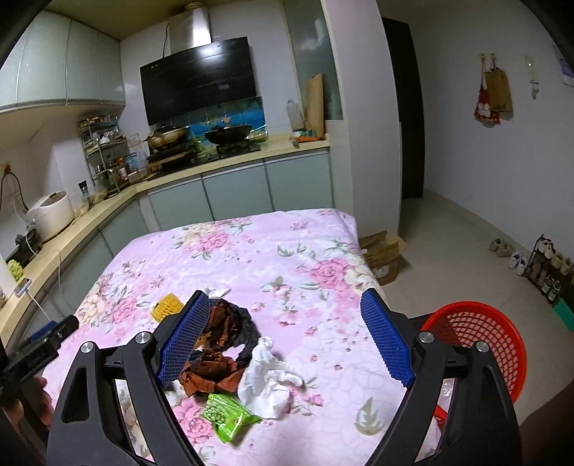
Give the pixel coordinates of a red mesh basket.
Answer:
[477, 337]

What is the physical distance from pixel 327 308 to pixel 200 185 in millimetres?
1091

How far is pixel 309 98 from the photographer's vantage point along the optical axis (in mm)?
1209

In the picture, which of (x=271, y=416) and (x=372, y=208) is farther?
(x=372, y=208)

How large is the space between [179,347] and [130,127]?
1953mm

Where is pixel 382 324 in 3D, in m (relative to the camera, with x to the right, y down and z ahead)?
(0.044, 0.040, 0.087)

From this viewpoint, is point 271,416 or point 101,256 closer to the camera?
point 271,416

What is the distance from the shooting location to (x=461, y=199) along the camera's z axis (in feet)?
5.380

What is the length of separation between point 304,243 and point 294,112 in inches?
55.36

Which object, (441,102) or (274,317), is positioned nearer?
(274,317)

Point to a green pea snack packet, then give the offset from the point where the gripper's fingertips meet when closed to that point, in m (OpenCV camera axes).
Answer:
(226, 415), offset (-0.061, 0.145, 0.032)

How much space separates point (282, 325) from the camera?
0.286 m

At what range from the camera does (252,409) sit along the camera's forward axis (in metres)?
0.177

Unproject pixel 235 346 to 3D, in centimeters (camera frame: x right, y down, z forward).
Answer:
(-6.7, 14.9, 26.3)

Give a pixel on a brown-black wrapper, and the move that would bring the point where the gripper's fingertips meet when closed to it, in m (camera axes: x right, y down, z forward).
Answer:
[222,343], offset (-0.084, 0.106, 0.127)

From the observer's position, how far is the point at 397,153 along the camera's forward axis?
0.994 metres

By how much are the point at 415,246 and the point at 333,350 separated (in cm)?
149.4

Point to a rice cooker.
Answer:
[52,215]

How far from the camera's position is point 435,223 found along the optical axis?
1639 mm

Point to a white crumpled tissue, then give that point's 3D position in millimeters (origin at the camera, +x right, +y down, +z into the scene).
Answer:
(267,376), at (-19, 148, 197)

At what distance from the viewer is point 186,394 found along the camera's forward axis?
0.588 feet

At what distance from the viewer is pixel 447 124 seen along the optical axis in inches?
58.61
